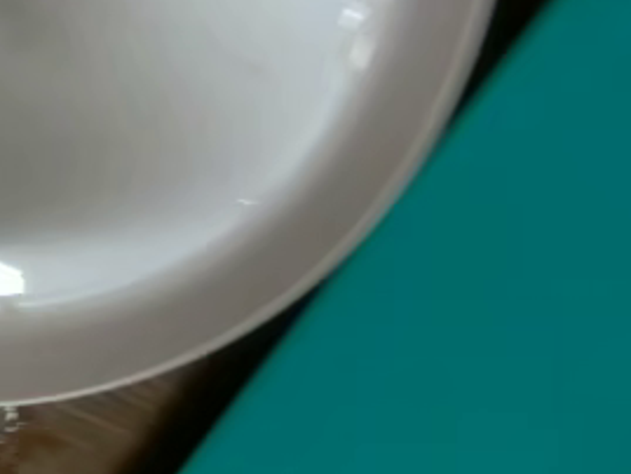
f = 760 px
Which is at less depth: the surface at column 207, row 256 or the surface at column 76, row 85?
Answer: surface at column 76, row 85
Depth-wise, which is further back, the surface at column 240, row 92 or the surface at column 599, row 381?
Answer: surface at column 599, row 381
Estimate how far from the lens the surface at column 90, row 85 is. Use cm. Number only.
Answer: 16.0
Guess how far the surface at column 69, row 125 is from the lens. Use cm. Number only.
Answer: 16.2
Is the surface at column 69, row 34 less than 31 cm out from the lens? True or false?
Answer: True
